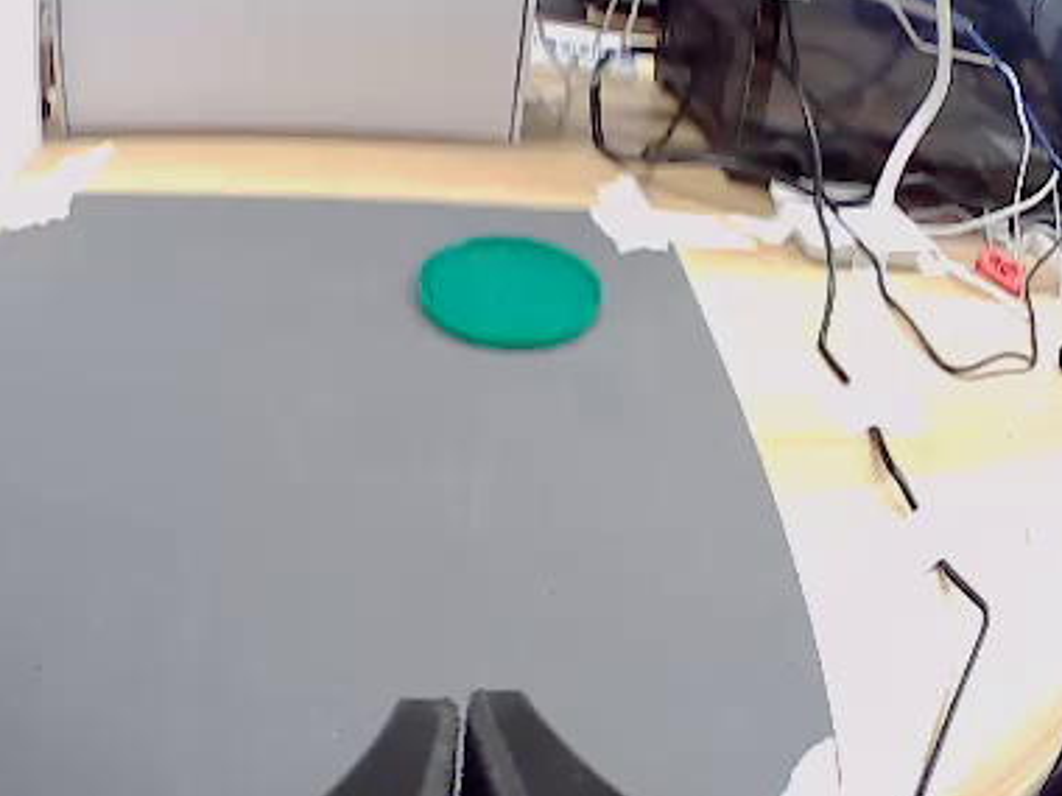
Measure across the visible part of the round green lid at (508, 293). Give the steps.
True span ≈ 8.6 cm
Edge pixels: (420, 293), (602, 293)
Span in pixels = 602 − 420 = 182 px
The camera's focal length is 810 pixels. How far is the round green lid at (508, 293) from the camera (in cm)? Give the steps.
Distance from the camera = focal length × true span ÷ span in pixels = 810 × 8.6 ÷ 182 = 38.3 cm
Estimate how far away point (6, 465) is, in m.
0.26
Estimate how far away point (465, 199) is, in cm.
46.3
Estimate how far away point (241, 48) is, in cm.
49.7
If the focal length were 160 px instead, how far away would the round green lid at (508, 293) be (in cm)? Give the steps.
Distance from the camera = focal length × true span ÷ span in pixels = 160 × 8.6 ÷ 182 = 7.6 cm
